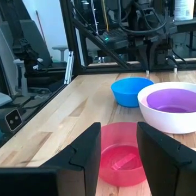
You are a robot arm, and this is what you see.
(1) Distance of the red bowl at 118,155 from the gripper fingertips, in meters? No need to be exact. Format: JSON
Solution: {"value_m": 0.23}
